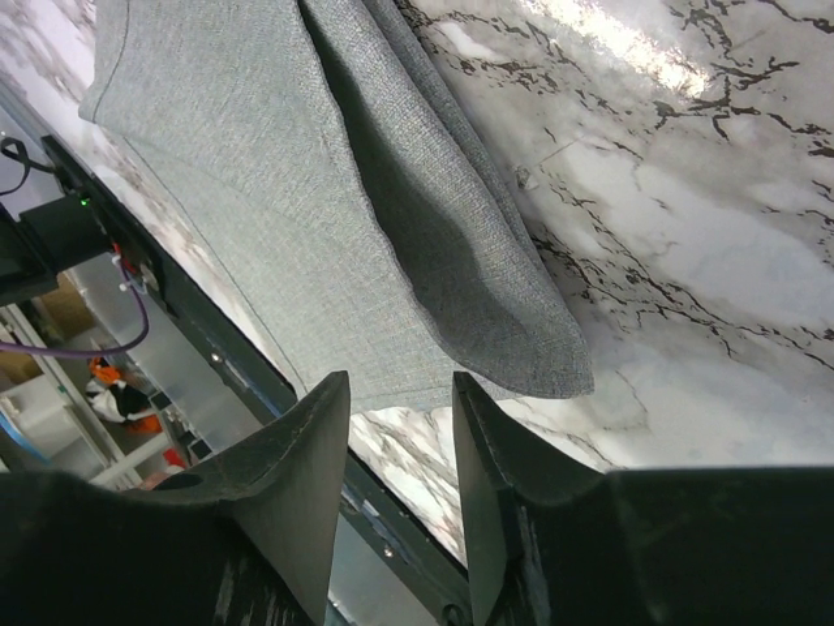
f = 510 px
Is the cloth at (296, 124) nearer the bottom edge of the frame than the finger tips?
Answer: no
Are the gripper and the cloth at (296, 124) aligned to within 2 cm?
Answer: no
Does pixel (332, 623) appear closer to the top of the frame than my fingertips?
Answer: no
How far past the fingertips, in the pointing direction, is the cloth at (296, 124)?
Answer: 96 mm
